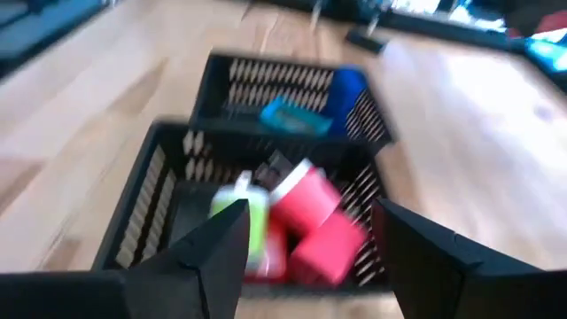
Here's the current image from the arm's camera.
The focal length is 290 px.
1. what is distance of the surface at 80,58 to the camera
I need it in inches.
12.3 in
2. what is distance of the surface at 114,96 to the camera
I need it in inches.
11.0 in
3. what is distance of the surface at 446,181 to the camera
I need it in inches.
10.8 in
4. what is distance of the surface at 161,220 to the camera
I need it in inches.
7.3 in
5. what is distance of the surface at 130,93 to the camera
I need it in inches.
11.2 in
